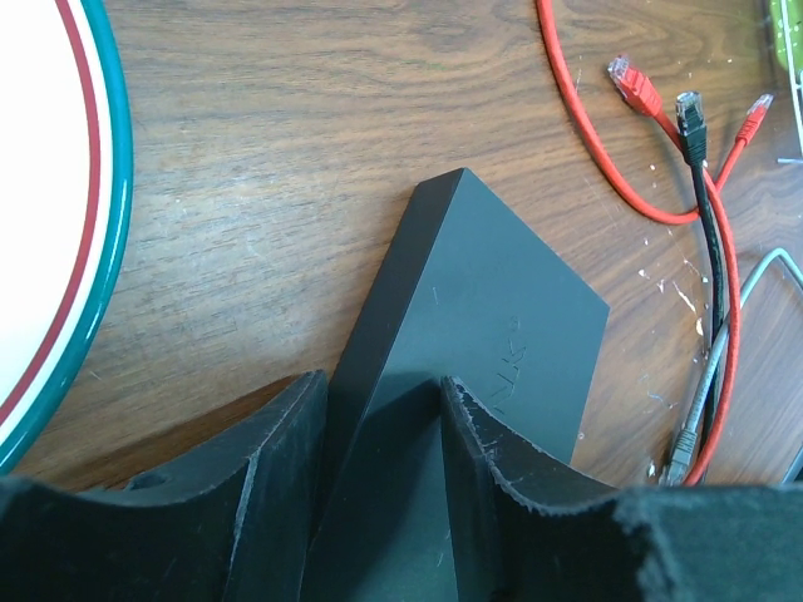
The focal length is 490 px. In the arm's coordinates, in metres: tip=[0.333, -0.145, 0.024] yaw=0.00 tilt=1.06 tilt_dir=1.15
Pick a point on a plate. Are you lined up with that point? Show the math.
Plate: at (65, 138)
Going straight down, the gripper lands at: (382, 385)
Gap right in the picture ≈ -0.082 m
Gap up in the picture ≈ 0.053 m
Picture right, in the arm's axes = (cos(yaw), sin(yaw)) = (cos(0.00), sin(0.00)) = (1.000, 0.000)
Picture up, in the arm's axes = (-sin(yaw), cos(yaw)) = (0.000, 1.000)
Move = gap right × picture right + gap up × picture up = -0.082 × (1.000, 0.000) + 0.053 × (0.000, 1.000) = (-0.082, 0.053) m
New position = tip + move = (0.333, -0.145) + (-0.082, 0.053) = (0.251, -0.092) m
Length of the move = √((-0.082)² + 0.053²) = 0.098 m
Lined up (within 0.02 m)? 0.098 ≥ 0.02, so no
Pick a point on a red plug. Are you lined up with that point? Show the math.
Red plug: at (634, 84)
Going straight down, the gripper lands at: (382, 385)
Gap right in the picture ≈ 0.170 m
Gap up in the picture ≈ 0.156 m
Picture right, in the arm's axes = (cos(yaw), sin(yaw)) = (cos(0.00), sin(0.00)) = (1.000, 0.000)
Picture up, in the arm's axes = (-sin(yaw), cos(yaw)) = (0.000, 1.000)
Move = gap right × picture right + gap up × picture up = 0.170 × (1.000, 0.000) + 0.156 × (0.000, 1.000) = (0.170, 0.156) m
New position = tip + move = (0.333, -0.145) + (0.170, 0.156) = (0.503, 0.011) m
Length of the move = √(0.170² + 0.156²) = 0.231 m
Lined up (within 0.02 m)? 0.231 ≥ 0.02, so no
